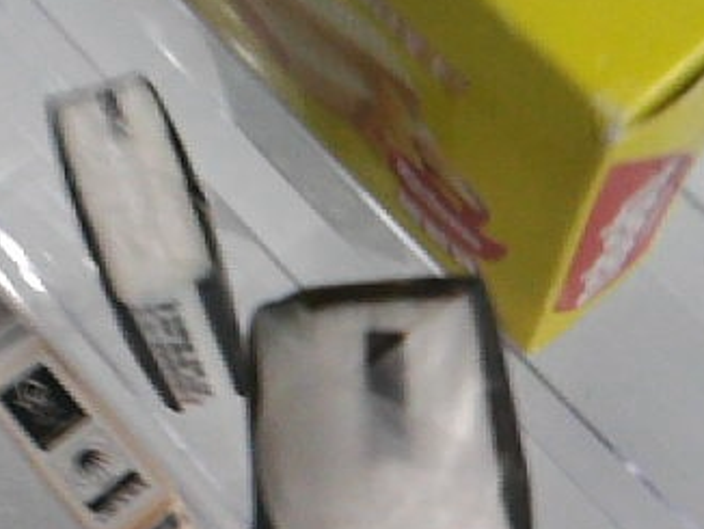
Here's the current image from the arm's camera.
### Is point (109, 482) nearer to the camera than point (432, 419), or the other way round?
point (432, 419)

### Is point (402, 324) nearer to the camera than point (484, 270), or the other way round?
point (402, 324)

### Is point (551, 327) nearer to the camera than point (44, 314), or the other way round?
point (551, 327)

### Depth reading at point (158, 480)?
around 0.276m

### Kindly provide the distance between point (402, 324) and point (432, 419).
around 0.008m

